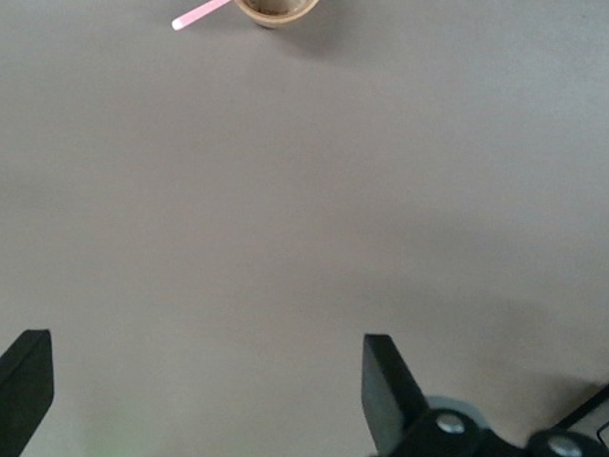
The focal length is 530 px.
To line up on the tan cup, the camera view shows the gripper should go up.
The tan cup is positioned to the gripper's right.
